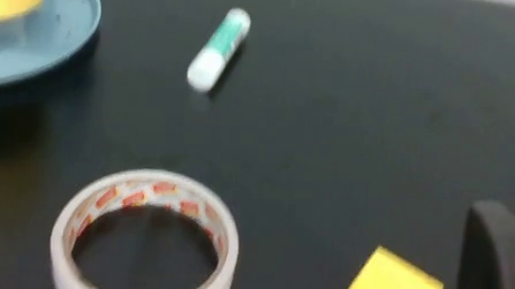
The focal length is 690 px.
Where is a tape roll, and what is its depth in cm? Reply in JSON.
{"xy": [130, 189], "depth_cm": 38.0}
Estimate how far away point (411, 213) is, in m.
0.409
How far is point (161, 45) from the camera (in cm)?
51.0
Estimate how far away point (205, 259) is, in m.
0.360
